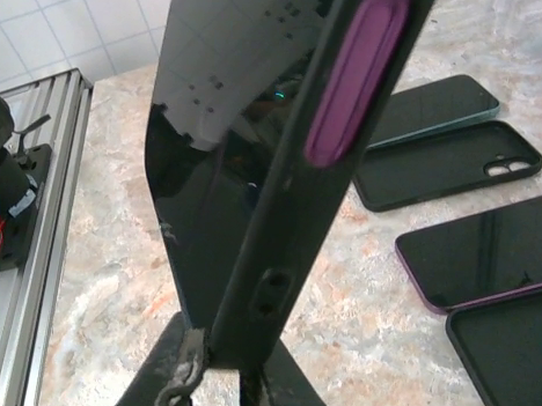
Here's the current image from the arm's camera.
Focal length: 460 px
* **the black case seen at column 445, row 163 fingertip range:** 37.2cm
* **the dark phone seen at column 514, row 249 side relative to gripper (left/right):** right
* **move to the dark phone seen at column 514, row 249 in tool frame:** right 21.5cm, down 12.0cm and forward 19.7cm
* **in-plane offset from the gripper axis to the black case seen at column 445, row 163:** right 20.4cm and down 9.8cm
